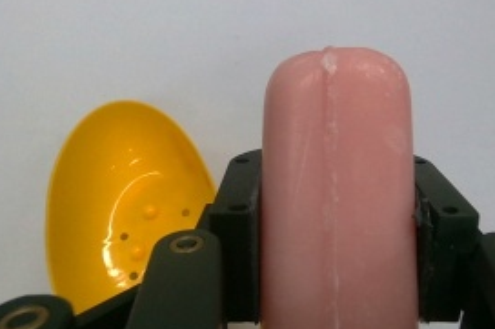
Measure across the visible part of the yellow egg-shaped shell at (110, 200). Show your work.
Physical size ≈ 7.9 cm
Endpoints: (48, 265), (180, 129)
Size in the image = √((180 − 48)² + (265 − 129)²) = 190 px
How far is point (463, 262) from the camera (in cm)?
7.9
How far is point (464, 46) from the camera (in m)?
0.28
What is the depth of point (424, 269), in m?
0.08
